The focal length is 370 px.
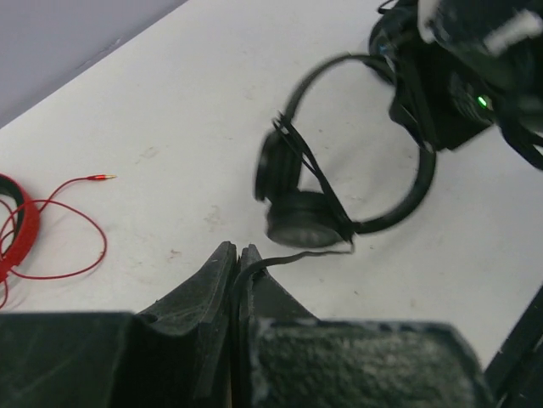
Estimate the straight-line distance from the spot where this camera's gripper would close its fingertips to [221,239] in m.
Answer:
0.33

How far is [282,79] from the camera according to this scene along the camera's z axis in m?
0.58

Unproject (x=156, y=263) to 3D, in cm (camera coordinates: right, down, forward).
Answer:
(-14.6, 7.5, 45.7)

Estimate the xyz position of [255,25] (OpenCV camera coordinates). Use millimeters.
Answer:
(-28, -307, 636)

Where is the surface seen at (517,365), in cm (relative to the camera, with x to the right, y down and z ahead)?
(27.1, 17.9, 41.4)

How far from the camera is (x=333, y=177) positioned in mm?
511

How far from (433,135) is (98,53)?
56.3 centimetres

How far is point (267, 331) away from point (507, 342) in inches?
19.55

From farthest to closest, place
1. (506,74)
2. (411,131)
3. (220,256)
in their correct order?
(411,131) > (506,74) > (220,256)

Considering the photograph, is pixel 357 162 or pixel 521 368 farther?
pixel 357 162

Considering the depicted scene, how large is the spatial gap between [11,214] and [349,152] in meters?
0.47

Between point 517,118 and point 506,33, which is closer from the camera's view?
point 506,33

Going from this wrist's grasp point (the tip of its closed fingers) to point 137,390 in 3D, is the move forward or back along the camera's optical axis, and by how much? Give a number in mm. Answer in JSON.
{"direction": "back", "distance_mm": 109}

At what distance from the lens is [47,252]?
0.46 meters

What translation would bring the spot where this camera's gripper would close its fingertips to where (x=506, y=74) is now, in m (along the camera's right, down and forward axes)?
(0.111, -0.073, 0.010)

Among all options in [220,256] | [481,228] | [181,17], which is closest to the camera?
[220,256]

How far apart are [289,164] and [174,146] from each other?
0.874ft

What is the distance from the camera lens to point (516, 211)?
0.49 metres

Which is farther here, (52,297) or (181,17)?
(181,17)

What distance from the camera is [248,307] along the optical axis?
8.3 centimetres

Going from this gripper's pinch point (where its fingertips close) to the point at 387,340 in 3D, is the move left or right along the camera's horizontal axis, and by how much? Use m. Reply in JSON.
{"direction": "right", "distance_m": 0.023}

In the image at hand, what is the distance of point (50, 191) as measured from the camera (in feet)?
1.63

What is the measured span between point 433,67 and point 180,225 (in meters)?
0.35

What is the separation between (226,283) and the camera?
4.06 inches

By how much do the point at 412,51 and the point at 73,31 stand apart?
1.720 ft

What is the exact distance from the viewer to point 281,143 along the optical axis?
0.32 m

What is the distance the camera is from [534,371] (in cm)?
41.1
